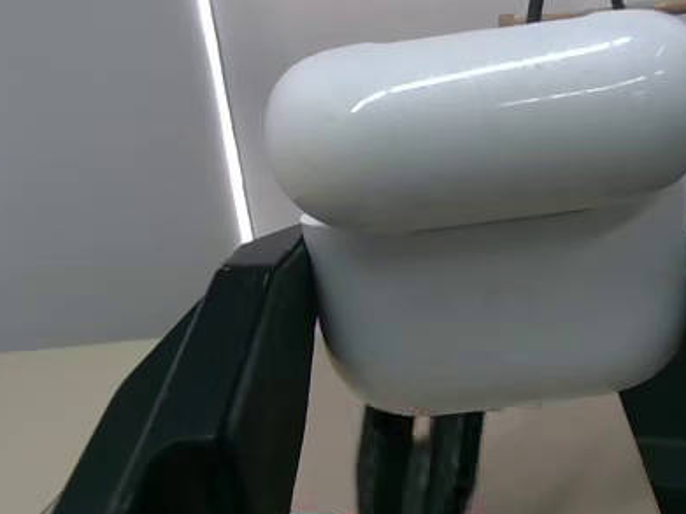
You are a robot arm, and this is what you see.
How much distance separates the camera from the glossy white earbud case located at (x=492, y=221)? (Unit: m) Round it.
0.08
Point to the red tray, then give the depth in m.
Not found.
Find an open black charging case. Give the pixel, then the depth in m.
Not in frame.
Estimate how far the spot at pixel (x=565, y=255) lies from the spot at pixel (x=218, y=341) in the physical scene. (Unit: m) Round it.
0.04
